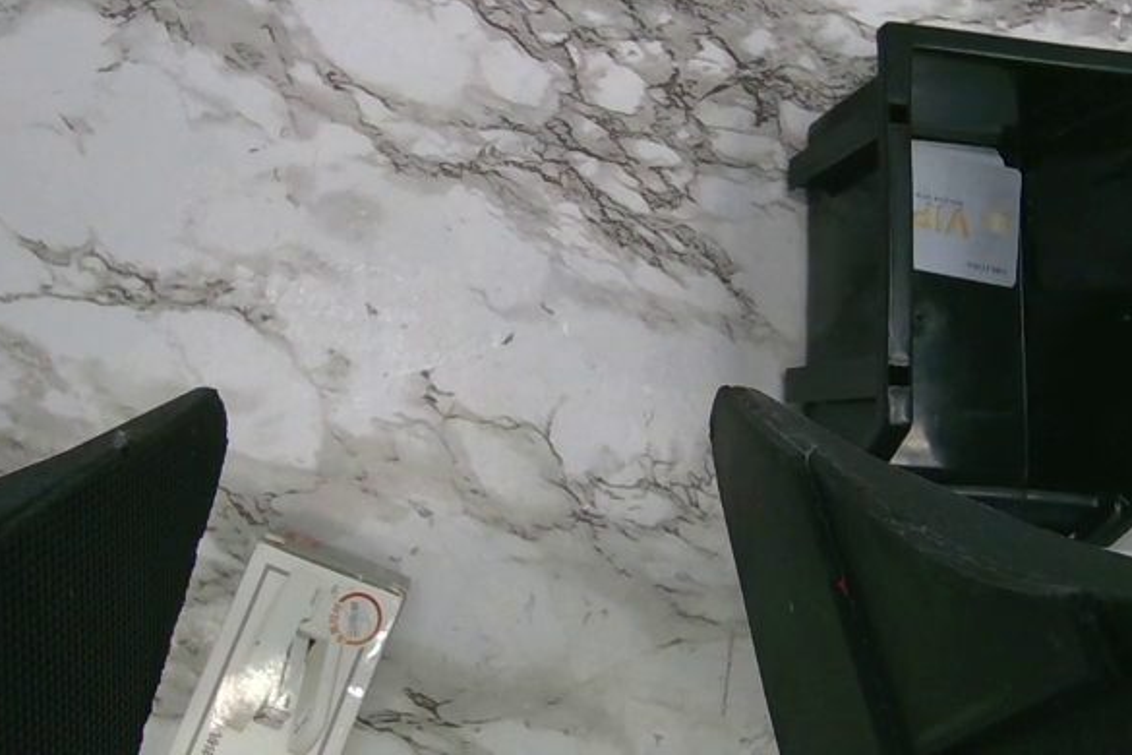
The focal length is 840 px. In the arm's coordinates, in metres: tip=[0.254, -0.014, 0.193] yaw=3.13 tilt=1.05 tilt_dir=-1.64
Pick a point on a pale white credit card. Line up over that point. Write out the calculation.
Pale white credit card: pixel (964, 184)
Going straight down, the gripper lands at: (435, 429)
Gap right in the picture ≈ 0.229 m
Gap up in the picture ≈ 0.105 m
Picture right, in the arm's axes = (cos(yaw), sin(yaw)) = (cos(3.13), sin(3.13)) = (-1.000, 0.012)
Picture up, in the arm's axes = (-sin(yaw), cos(yaw)) = (-0.012, -1.000)
Move = gap right * picture right + gap up * picture up = 0.229 * (-1.000, 0.012) + 0.105 * (-0.012, -1.000) = (-0.230, -0.102) m
Goal = tip + move = (0.254, -0.014) + (-0.230, -0.102) = (0.024, -0.116) m
Length of the move = sqrt((-0.230)^2 + (-0.102)^2) = 0.252 m
Lined up to begin with (within 0.02 m)? 0.252 >= 0.02, so no
